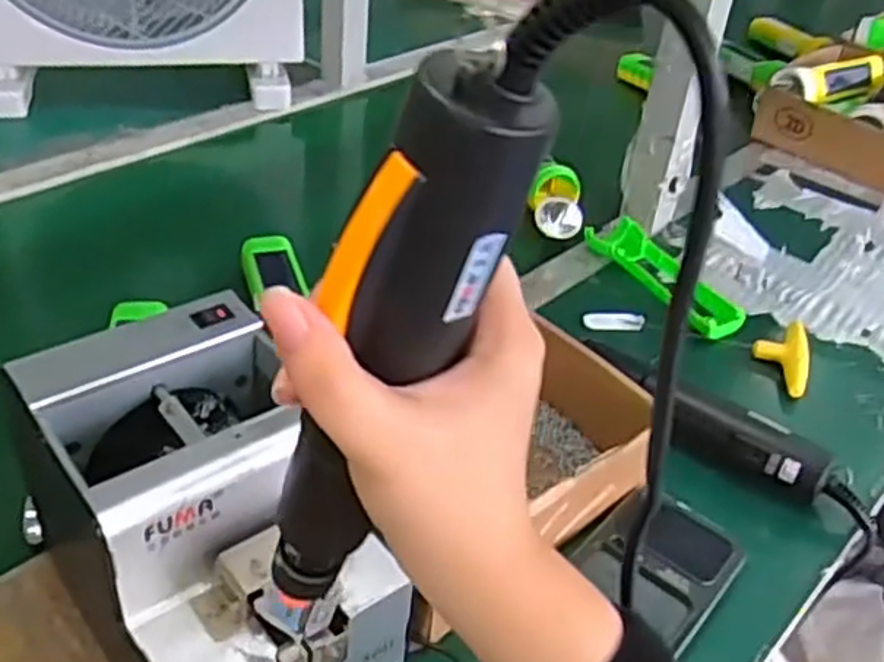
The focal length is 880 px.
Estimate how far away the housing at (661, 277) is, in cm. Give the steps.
Edges: (589, 226), (729, 336)
Physical size across the line of sight ≈ 15.7 cm
Apparent size = √((729 − 589)² + (336 − 226)²) = 178 px
Distance = focal length × physical size / apparent size = 880 × 15.7 / 178 = 77.6 cm
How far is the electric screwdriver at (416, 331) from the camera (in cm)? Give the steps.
Edges: (498, 62), (278, 590)
Physical size across the line of sight ≈ 17.4 cm
Apparent size = √((498 − 278)² + (590 − 62)²) = 572 px
Distance = focal length × physical size / apparent size = 880 × 17.4 / 572 = 26.8 cm
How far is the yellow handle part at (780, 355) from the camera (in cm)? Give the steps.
Edges: (794, 321), (794, 399)
Physical size across the line of sight ≈ 6.3 cm
Apparent size = 399 − 321 = 78 px
Distance = focal length × physical size / apparent size = 880 × 6.3 / 78 = 71.1 cm
